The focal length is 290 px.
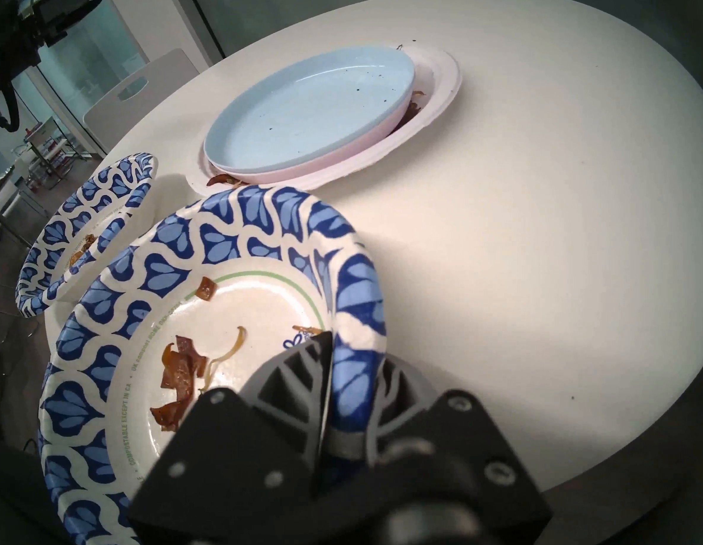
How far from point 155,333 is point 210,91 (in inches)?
18.90

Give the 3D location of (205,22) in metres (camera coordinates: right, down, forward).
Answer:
(-0.588, -1.016, 0.944)

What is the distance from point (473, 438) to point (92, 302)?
0.617 ft

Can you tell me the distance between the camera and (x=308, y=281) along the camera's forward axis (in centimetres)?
14.8

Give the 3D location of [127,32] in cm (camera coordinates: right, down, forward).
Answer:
(-110.1, -118.8, 103.5)

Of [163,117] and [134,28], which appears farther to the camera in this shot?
[134,28]

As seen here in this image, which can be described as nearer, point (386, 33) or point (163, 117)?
point (386, 33)

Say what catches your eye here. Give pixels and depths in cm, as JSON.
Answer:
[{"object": "pink plate", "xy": [331, 161], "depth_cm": 17.8}]

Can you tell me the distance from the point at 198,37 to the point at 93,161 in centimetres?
370.0

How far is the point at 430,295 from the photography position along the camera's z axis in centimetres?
13.3

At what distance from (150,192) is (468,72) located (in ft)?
0.98

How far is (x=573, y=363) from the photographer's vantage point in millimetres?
101

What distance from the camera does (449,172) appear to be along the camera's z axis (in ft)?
0.58

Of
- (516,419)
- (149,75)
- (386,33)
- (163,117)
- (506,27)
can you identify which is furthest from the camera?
(149,75)

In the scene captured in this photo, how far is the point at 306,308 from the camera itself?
5.67 inches

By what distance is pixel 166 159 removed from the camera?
1.076 ft

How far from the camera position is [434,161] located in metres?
0.18

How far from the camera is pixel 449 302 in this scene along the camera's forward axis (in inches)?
5.08
